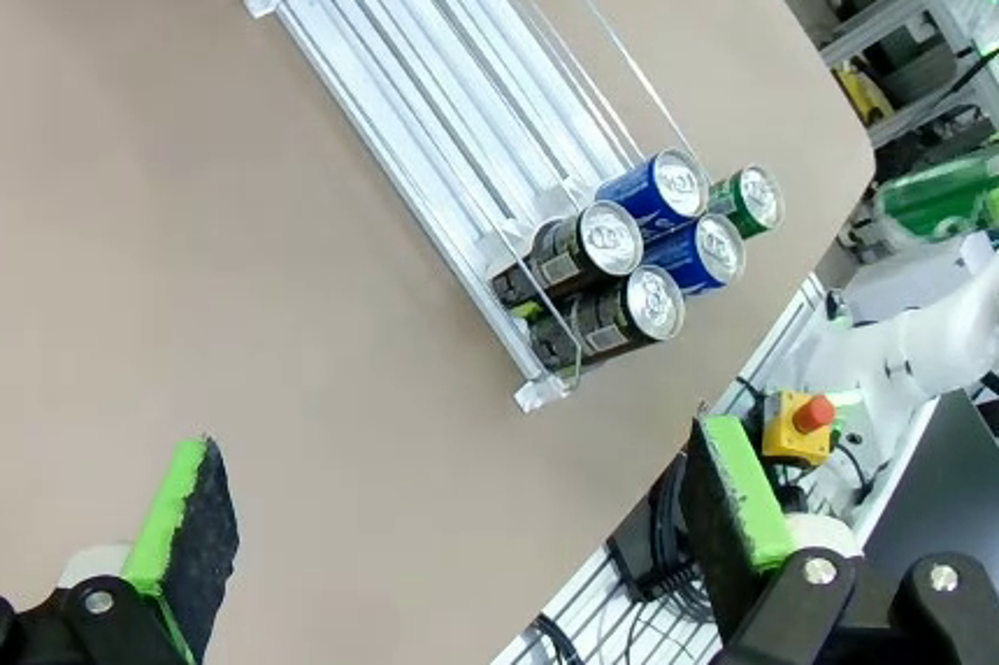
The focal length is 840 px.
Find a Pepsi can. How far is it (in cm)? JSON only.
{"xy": [665, 194], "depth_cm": 55.6}
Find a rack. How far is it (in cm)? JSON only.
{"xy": [449, 70], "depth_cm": 68.5}
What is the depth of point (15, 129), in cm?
51.1
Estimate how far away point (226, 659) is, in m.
0.457
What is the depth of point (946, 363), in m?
0.801
